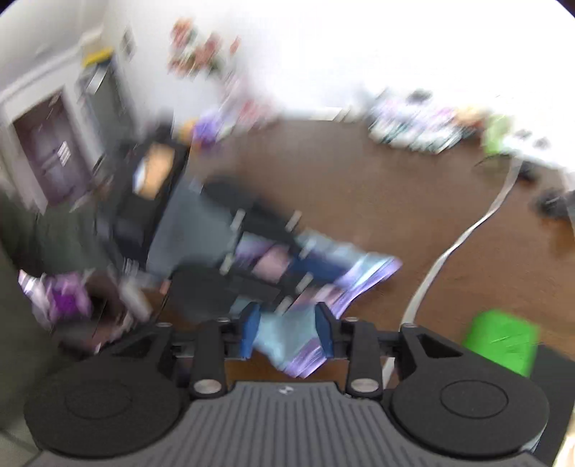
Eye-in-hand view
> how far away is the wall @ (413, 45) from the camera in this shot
The wall @ (413, 45) sits about 20.7 inches away.
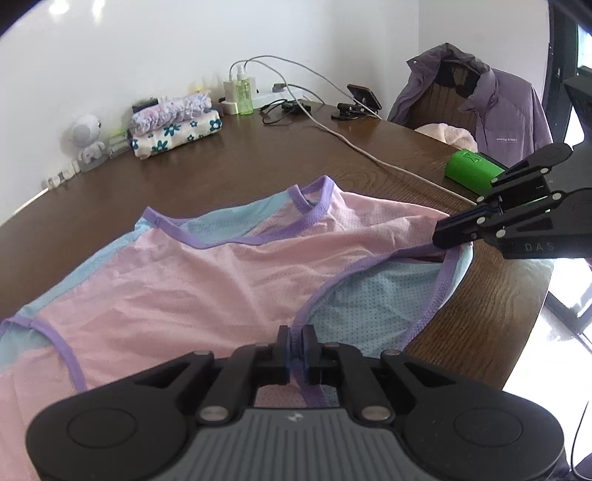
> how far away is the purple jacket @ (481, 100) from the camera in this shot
The purple jacket @ (481, 100) sits about 21.4 inches away.
